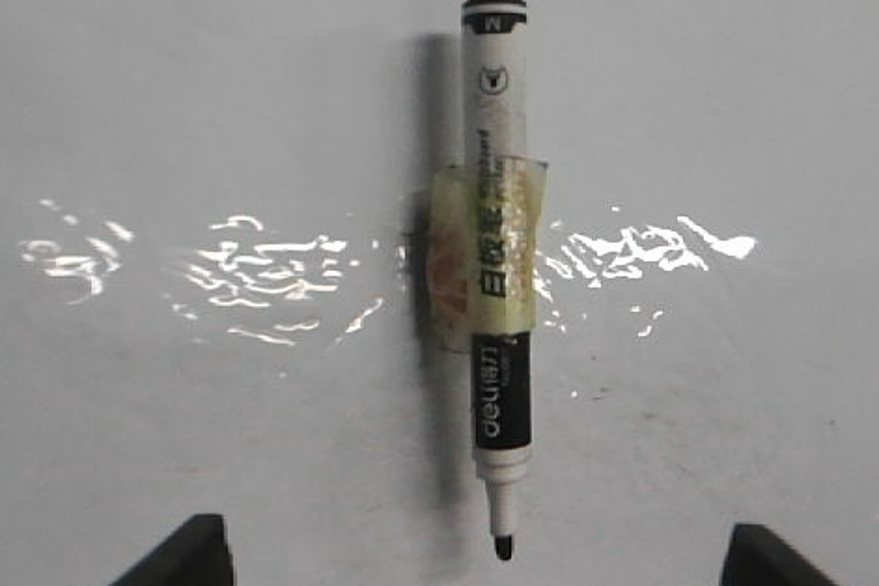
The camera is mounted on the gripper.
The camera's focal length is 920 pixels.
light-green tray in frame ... NO.
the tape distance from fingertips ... 4.2 inches.
